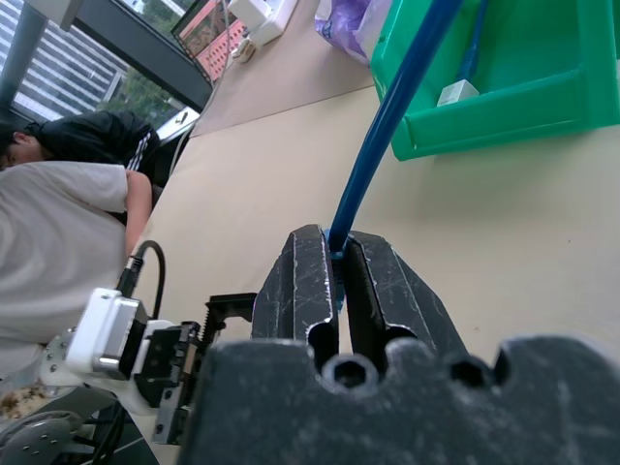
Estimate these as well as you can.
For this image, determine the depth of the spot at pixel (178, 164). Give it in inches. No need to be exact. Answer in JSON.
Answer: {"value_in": 28}
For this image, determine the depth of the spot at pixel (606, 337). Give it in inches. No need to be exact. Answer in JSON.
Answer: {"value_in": 6}
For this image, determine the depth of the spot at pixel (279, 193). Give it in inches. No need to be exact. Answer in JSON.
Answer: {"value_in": 16}
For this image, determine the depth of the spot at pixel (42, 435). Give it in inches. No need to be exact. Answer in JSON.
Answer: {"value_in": 12}
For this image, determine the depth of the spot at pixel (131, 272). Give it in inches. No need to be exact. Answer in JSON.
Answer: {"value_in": 12}
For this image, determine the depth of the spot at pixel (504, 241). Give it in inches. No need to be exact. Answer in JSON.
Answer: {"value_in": 8}
